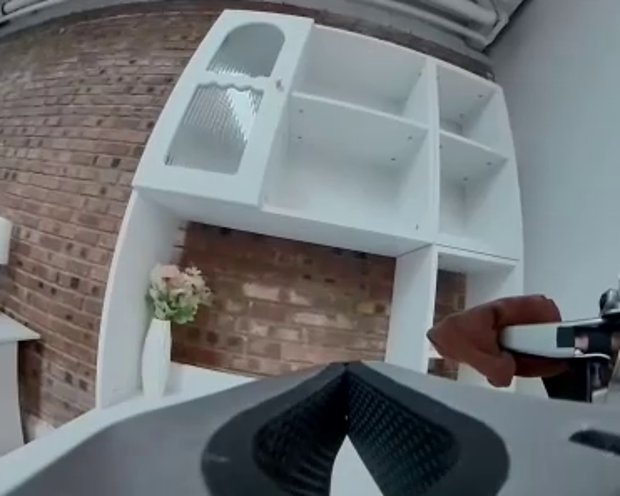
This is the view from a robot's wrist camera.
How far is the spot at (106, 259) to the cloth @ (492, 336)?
108.4 centimeters

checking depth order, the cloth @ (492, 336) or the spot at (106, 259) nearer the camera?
the cloth @ (492, 336)

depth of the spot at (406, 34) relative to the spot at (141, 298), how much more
49.3 centimeters

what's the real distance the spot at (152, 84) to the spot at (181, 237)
73.8 centimeters

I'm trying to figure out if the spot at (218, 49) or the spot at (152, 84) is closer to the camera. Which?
the spot at (218, 49)

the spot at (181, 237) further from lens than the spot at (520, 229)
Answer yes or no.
yes

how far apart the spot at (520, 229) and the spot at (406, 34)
127.8 centimeters

